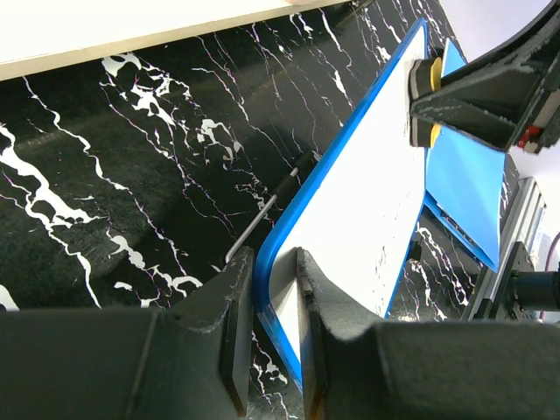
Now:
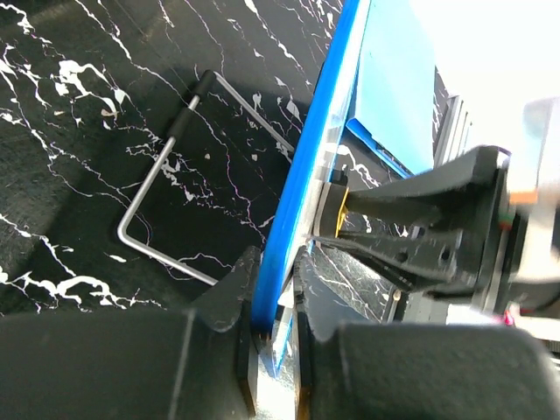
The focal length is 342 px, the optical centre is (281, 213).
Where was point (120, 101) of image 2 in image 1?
[236, 151]
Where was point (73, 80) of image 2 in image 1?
[209, 132]
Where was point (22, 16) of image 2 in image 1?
[186, 89]
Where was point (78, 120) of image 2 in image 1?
[207, 160]
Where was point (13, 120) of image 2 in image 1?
[168, 156]
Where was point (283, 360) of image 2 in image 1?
hidden
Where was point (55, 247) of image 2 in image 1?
[177, 250]
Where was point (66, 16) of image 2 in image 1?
[212, 89]
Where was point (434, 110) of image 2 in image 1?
[503, 188]
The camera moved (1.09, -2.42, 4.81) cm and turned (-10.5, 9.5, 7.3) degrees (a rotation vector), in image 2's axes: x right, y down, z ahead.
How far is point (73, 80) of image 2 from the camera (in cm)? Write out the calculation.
In image 1: (209, 132)
Lens distortion: small
Without the rotation = (209, 132) rotated by (10.5, -9.5, -7.3) degrees = (125, 71)
Disparity in x = 125 - 73 = 52 px
Pixels from centre = 125 - 281 = -156 px
Depth = (focal length * move right - pixels from centre * move ahead) / disparity = (342 * 1.09 - (-156) * 4.81) / 52 = (372.78 - (-750.36)) / 52 = 1123.14 / 52 = 21.6 cm
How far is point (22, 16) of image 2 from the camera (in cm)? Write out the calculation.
In image 1: (186, 89)
Lens distortion: small
Without the rotation = (186, 89) rotated by (10.5, -9.5, -7.3) degrees = (87, 20)
Disparity in x = 87 - 22 = 65 px
Pixels from centre = 87 - 281 = -194 px
Depth = (focal length * move right - pixels from centre * move ahead) / disparity = (342 * 1.09 - (-194) * 4.81) / 65 = (372.78 - (-933.14)) / 65 = 1305.92 / 65 = 20.1 cm
